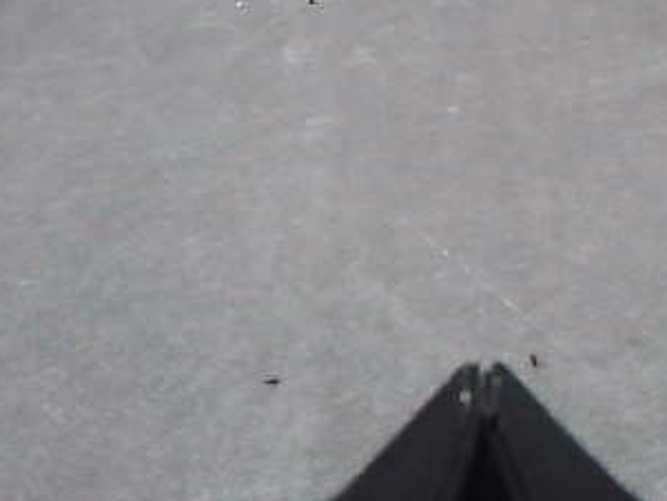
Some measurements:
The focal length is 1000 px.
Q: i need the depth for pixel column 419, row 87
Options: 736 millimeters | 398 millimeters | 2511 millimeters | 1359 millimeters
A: 398 millimeters
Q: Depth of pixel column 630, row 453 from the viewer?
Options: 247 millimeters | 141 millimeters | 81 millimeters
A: 247 millimeters
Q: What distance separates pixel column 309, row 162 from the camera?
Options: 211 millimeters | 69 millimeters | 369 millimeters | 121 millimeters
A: 369 millimeters
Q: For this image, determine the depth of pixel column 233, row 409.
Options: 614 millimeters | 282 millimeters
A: 282 millimeters
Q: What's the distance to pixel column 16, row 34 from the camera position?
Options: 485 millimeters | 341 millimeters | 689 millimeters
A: 485 millimeters
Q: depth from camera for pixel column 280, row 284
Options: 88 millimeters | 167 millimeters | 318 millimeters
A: 318 millimeters
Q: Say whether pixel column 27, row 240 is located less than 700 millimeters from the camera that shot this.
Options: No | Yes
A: Yes
